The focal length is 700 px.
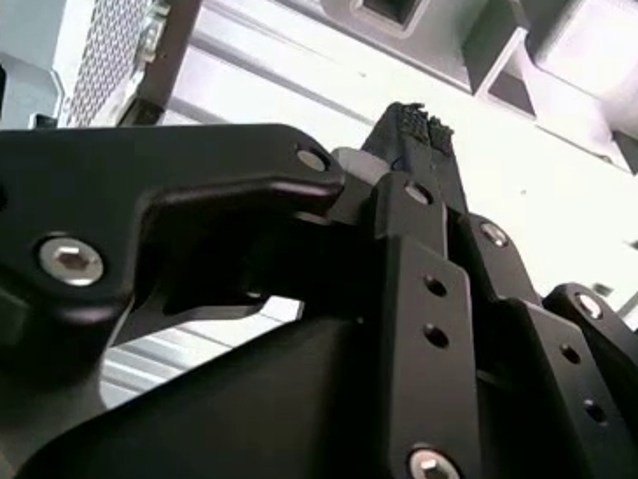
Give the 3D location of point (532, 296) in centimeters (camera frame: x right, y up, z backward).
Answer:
(3.9, -1.0, -12.3)

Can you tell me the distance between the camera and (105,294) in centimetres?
7.5

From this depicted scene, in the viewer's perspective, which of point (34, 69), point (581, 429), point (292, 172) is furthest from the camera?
point (34, 69)

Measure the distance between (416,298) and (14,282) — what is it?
0.167 feet

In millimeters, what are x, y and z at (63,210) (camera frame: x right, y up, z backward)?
(-30, 3, -82)

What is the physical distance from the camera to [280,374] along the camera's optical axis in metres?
0.083

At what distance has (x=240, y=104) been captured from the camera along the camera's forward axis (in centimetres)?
37.9

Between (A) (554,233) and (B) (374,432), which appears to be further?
(A) (554,233)

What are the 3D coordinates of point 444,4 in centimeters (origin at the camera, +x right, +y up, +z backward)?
(6.0, 11.2, -33.5)

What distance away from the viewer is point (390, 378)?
79 millimetres

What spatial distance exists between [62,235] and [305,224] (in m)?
0.046

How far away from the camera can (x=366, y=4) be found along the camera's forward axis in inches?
11.94

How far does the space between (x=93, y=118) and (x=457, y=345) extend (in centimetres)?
21.6

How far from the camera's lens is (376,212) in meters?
0.121

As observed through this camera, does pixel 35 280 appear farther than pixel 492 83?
No

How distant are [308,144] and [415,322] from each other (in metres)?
0.047

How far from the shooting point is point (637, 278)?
1.411 feet

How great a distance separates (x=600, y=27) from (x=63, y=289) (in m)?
0.175

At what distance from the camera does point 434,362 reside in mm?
86

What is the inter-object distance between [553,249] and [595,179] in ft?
0.173

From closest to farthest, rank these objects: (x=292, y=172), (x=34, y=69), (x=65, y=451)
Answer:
(x=65, y=451), (x=292, y=172), (x=34, y=69)

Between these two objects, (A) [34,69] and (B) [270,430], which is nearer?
(B) [270,430]

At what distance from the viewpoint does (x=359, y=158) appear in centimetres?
14.9
